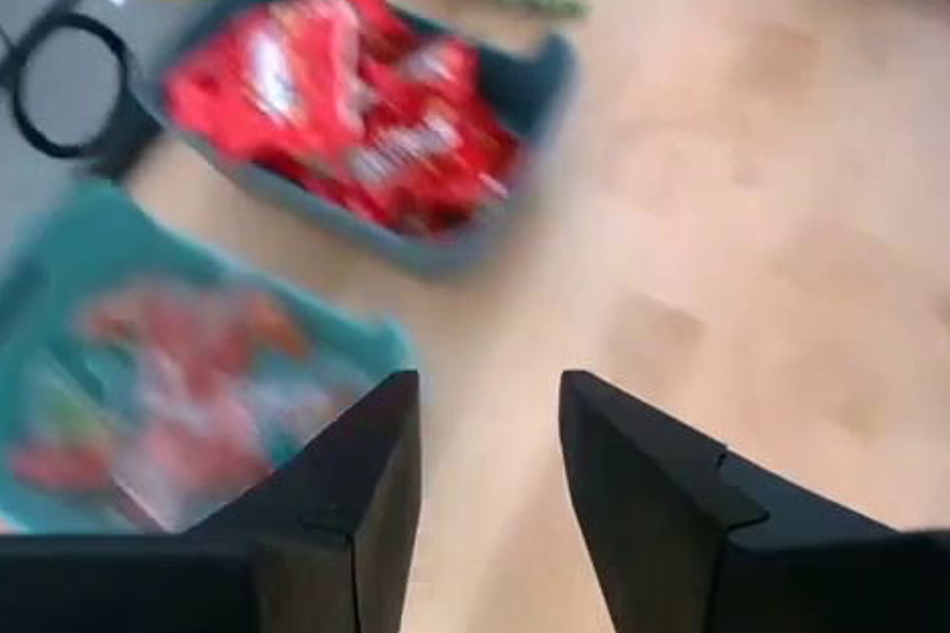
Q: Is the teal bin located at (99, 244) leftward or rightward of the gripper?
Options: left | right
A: left
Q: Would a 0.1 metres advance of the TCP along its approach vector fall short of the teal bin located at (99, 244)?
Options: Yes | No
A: Yes
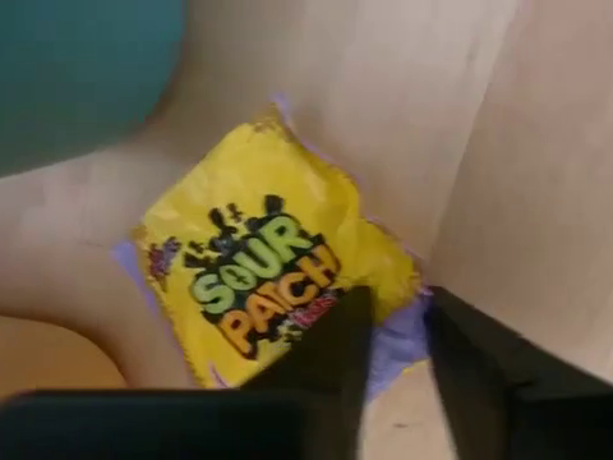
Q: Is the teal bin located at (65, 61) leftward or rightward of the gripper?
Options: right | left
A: left
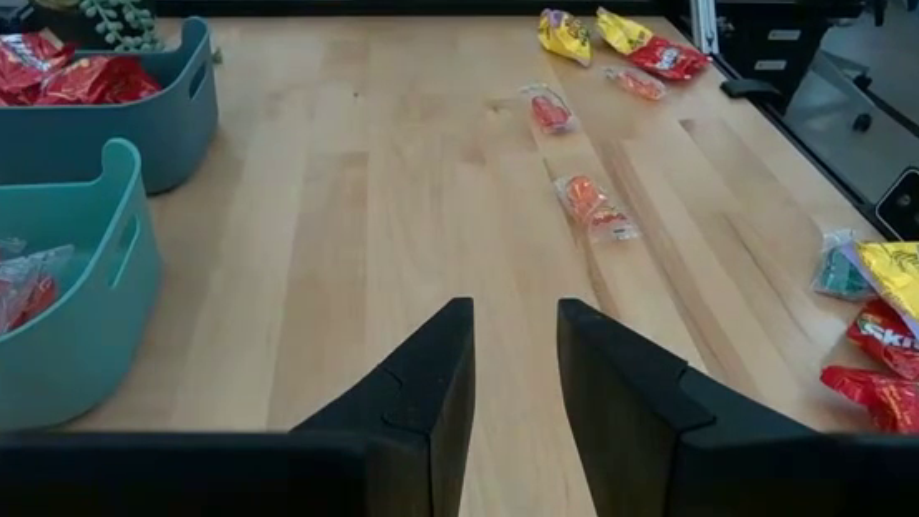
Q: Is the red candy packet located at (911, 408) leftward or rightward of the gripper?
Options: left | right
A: right
